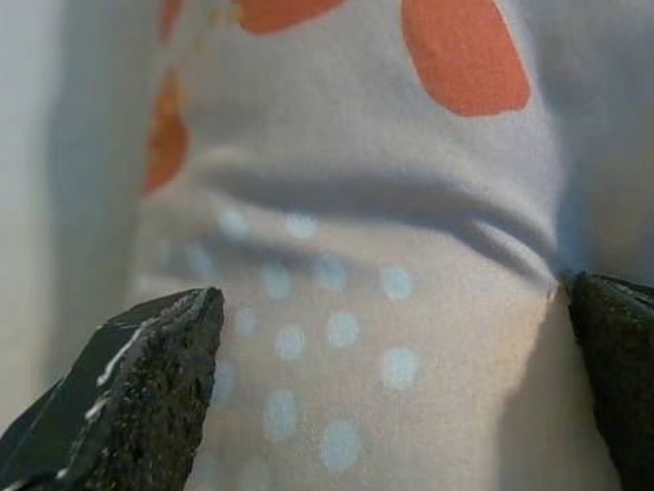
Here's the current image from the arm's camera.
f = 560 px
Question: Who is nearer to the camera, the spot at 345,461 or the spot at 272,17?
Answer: spot at 345,461

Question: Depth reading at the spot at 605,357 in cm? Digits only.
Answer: 9.0

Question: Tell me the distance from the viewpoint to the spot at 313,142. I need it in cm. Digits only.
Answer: 10.6

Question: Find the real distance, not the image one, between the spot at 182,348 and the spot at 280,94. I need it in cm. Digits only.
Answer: 5.2

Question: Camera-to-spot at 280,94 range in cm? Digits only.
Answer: 11.0

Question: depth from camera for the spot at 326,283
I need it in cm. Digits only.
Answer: 10.3

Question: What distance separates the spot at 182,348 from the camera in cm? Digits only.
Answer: 8.7

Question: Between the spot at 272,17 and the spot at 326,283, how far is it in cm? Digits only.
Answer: 5.4

